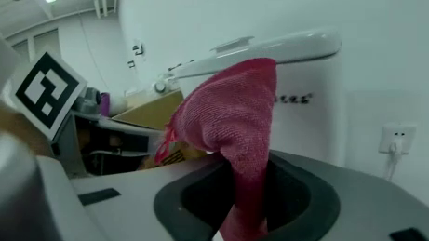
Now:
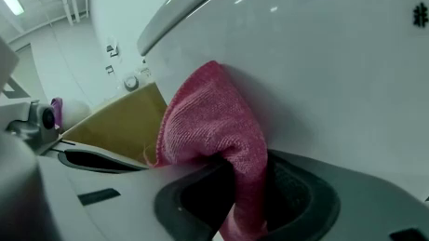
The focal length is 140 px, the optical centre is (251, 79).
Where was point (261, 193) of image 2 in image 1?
on the gripper
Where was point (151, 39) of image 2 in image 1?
[185, 74]
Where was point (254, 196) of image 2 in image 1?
on the gripper
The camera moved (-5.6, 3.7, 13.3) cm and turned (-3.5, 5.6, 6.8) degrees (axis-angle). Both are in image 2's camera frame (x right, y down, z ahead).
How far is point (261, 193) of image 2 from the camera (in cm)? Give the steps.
Match in image 1: it moves with the camera, so can't triangulate
Estimated depth ≈ 8.1 cm
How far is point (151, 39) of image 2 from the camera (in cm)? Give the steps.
Match in image 1: (185, 74)
Lens distortion: too large to triangulate
Estimated depth ≈ 13.9 cm
